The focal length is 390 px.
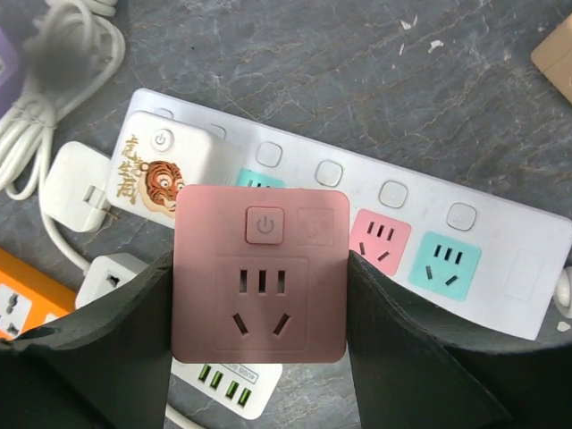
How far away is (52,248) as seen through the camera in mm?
316

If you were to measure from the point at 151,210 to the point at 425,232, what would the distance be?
0.530 feet

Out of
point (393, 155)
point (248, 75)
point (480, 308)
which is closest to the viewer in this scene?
point (480, 308)

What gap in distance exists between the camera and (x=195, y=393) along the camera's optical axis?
0.29 m

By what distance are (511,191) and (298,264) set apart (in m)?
0.20

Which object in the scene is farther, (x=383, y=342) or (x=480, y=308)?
(x=480, y=308)

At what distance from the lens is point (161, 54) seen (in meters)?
0.31

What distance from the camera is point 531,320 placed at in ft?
0.75

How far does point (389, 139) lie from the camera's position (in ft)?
0.90

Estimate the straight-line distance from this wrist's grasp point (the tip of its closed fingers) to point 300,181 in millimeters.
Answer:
112

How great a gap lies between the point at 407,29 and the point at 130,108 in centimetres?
20.6

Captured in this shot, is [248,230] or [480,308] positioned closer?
[248,230]

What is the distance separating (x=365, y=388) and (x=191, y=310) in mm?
58

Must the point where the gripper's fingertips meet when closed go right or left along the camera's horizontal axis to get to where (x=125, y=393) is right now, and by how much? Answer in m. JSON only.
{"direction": "left", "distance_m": 0.027}

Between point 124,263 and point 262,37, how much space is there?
199mm

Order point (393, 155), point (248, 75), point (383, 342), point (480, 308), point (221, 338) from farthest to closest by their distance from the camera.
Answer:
point (248, 75) > point (393, 155) > point (480, 308) > point (221, 338) > point (383, 342)

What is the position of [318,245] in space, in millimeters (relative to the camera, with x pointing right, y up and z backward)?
(11, -10, -131)

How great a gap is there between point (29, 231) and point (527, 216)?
1.226 ft

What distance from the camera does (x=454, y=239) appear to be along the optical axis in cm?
23.6

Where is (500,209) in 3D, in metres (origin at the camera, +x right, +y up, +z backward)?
(0.126, 0.003, -0.233)

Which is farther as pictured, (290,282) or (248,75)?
(248,75)

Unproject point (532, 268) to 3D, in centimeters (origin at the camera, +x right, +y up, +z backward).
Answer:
(14.2, -3.1, -22.9)

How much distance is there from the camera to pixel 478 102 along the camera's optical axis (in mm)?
266

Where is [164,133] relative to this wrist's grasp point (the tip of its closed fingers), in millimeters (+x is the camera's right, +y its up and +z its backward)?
(-57, 61, -56)

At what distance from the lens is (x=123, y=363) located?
0.275 feet

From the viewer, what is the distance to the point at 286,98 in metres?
0.29

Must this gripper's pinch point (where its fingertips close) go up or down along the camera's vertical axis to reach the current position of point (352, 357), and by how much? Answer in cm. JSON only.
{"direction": "down", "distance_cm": 3.0}
